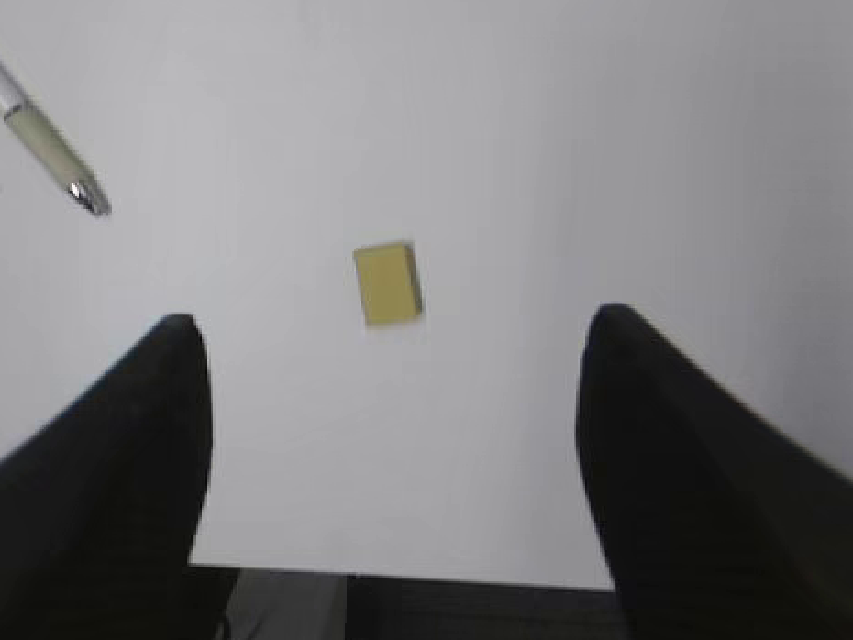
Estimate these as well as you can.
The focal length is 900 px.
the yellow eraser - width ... 2.5cm
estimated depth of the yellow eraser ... 36.0cm
